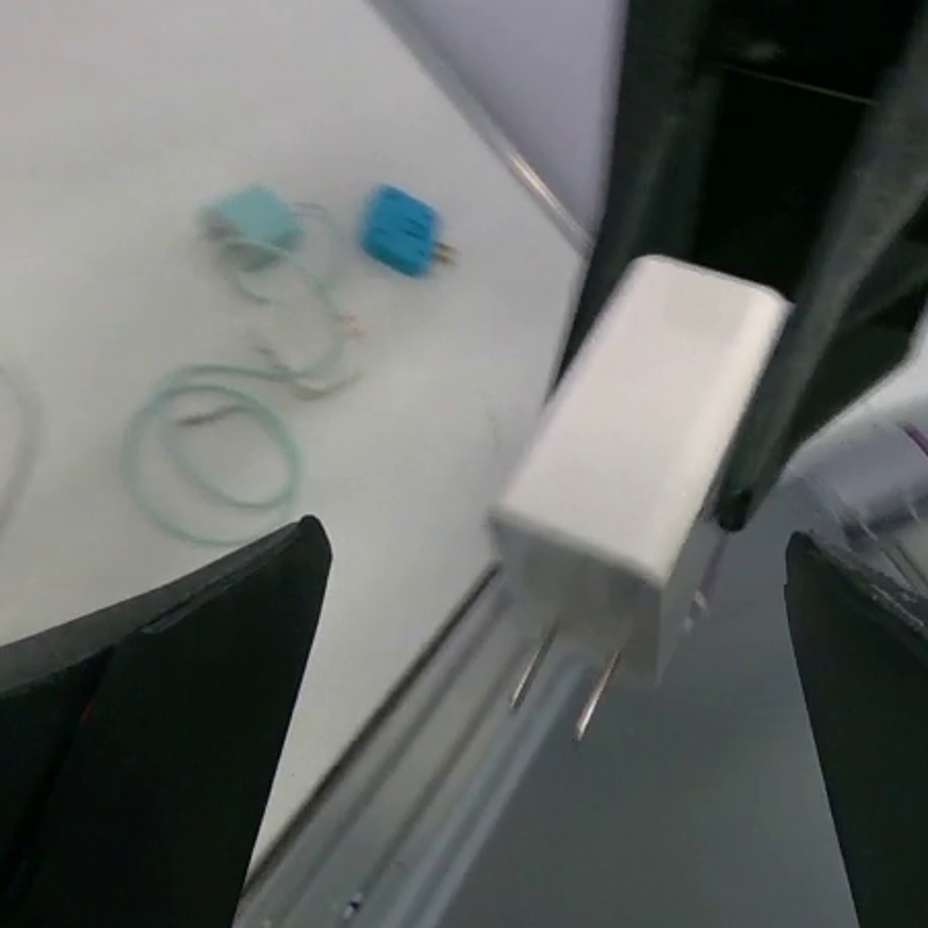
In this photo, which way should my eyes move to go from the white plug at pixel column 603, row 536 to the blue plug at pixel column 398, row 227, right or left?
Left

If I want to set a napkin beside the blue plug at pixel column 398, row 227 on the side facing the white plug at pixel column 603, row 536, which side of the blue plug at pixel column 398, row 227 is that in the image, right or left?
Right

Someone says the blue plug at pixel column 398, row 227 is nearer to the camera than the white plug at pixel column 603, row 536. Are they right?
No

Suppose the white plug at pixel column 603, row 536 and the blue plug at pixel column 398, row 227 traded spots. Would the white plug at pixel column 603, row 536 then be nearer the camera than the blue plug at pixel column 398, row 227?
No

